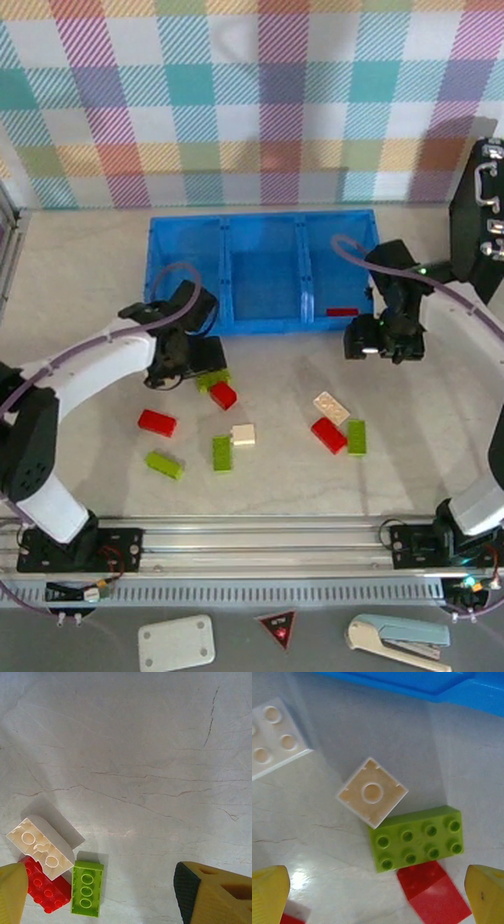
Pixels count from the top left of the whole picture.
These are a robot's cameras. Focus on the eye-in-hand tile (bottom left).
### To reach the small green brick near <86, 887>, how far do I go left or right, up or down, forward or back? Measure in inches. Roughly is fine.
left: 1, then down: 4, then forward: 4

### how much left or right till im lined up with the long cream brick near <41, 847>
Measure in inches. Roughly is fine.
left: 2

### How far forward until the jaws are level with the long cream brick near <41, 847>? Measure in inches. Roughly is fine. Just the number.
4

